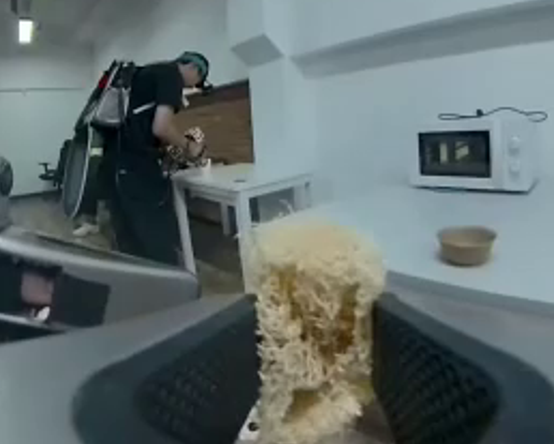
scrubber position in the image = (310, 279)
